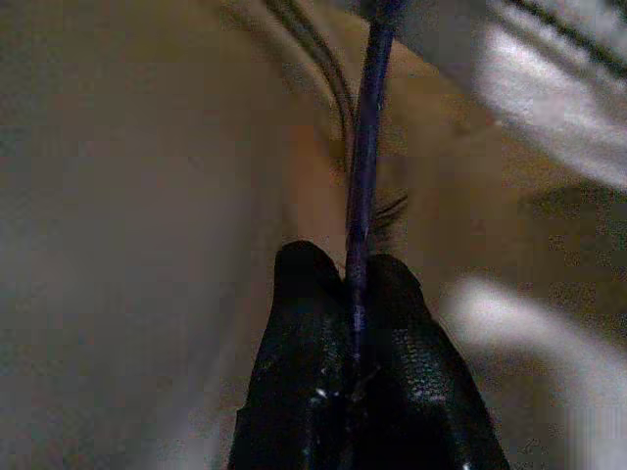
is the camera less than 10 cm away from point (485,39)
=> Yes
Looking at this photo, what's the depth of point (288,258) (cm)?
=> Around 8.4 cm
For this image, determine the depth of point (279,266). Measure in cm.
=> Around 8.4 cm
What's the distance from my viewpoint to point (326,363) (cm)?
=> Around 6.0 cm
How far away from the viewer does point (400,305) sit (cm)?
=> Around 6.9 cm
point (348,329) further than 4.4 cm from cam
=> Yes
